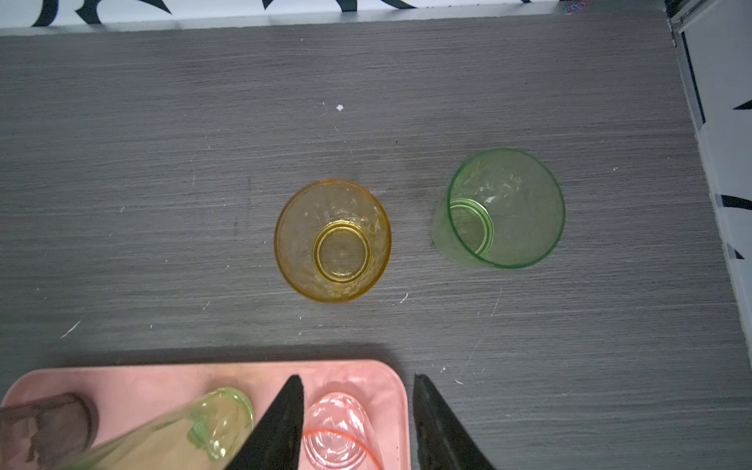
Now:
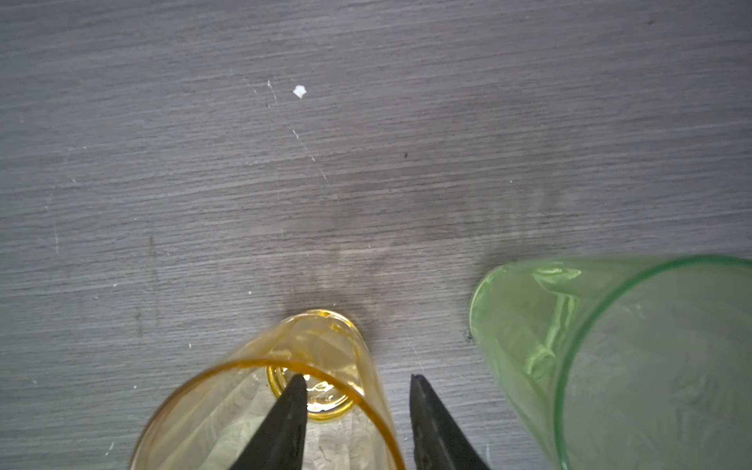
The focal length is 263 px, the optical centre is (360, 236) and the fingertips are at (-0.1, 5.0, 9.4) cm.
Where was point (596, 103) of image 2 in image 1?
[500, 120]
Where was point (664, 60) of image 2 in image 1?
[534, 101]
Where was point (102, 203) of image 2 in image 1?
[223, 160]
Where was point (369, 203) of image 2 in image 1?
[375, 166]
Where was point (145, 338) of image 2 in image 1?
[238, 237]
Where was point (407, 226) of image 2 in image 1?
[396, 179]
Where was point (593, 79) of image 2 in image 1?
[497, 109]
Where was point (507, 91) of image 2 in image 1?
[452, 112]
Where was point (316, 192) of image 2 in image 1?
[345, 159]
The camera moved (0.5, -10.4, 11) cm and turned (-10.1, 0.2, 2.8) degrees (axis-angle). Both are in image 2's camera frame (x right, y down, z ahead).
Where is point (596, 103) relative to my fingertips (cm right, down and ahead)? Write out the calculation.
In image 1: (500, 120)
Lens distortion: small
With the camera's turn undone = (500, 120) rotated by (10.1, -0.2, -2.8) degrees = (506, 52)
Shift in x = 506 - 596 = -90 px
Pixels from centre = 506 - 360 = 146 px
Depth = (focal length * move right - pixels from centre * move ahead) / shift = (263 * 0.5 - 146 * 11) / (-90) = (131.5 - 1606) / (-90) = -1474.5 / (-90) = 16.4 cm
Right of the camera ~ 14.8 cm
Down from the camera ~ -7.8 cm
Offset = (right, down, depth) - fingertips = (14.8, -7.8, 16.4) - (-0.1, 5.0, 9.4) = (14.9, -12.8, 7.0) cm
Is that point where the fingertips would close? no
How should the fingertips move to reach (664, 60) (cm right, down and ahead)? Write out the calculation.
In image 1: (534, 101)
Lens distortion: small
With the camera's turn undone = (534, 101) rotated by (10.1, -0.2, -2.8) degrees = (545, 26)
Shift in x = 545 - 664 = -119 px
Pixels from centre = 545 - 360 = 185 px
Depth = (focal length * move right - pixels from centre * move ahead) / shift = (263 * 0.5 - 185 * 11) / (-119) = (131.5 - 2035) / (-119) = -1903.5 / (-119) = 16.0 cm
Right of the camera ~ 18.6 cm
Down from the camera ~ -10.0 cm
Offset = (right, down, depth) - fingertips = (18.6, -10.0, 16.0) - (-0.1, 5.0, 9.4) = (18.7, -15.0, 6.6) cm
Is that point where the fingertips would close? no
